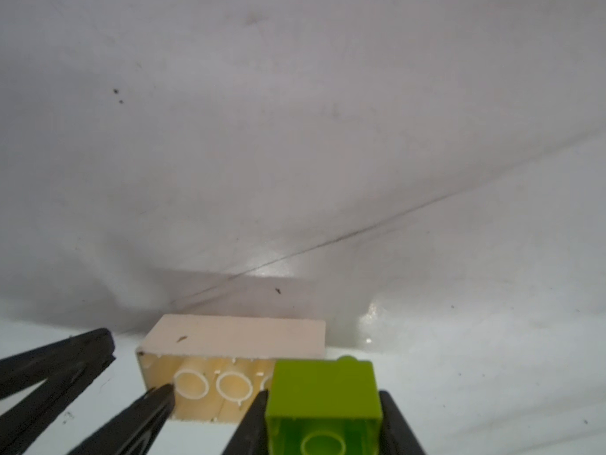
Is the lime-green plastic cube at a distance of less than 3 centimetres from the tips of the gripper fingers? Answer yes or no.
yes
